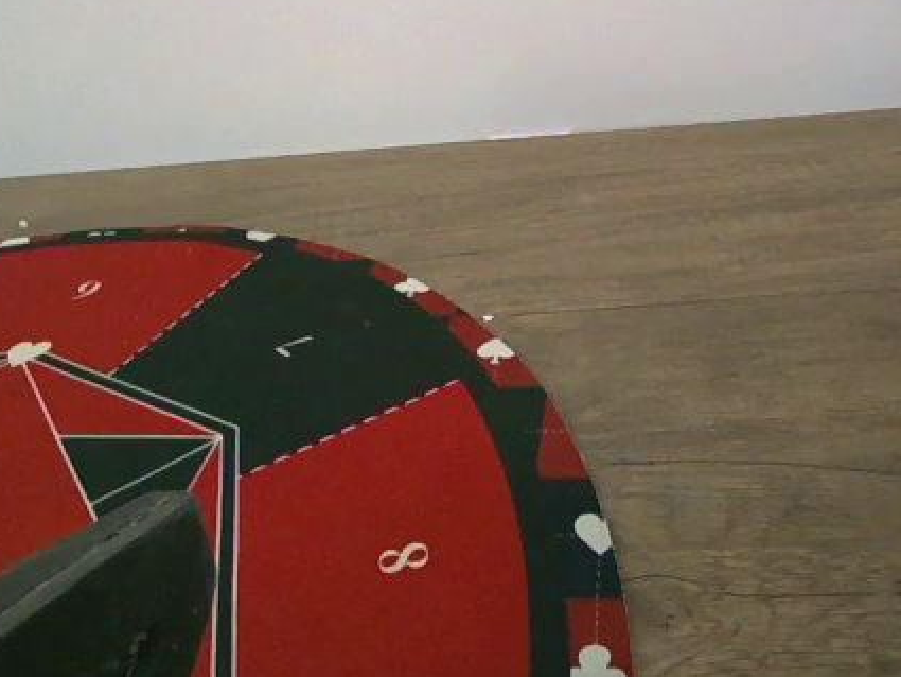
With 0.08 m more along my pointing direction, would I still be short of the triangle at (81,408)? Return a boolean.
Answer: true
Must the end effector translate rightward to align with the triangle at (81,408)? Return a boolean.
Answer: false
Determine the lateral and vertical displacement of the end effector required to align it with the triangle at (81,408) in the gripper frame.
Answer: left by 0.182 m, down by 0.108 m
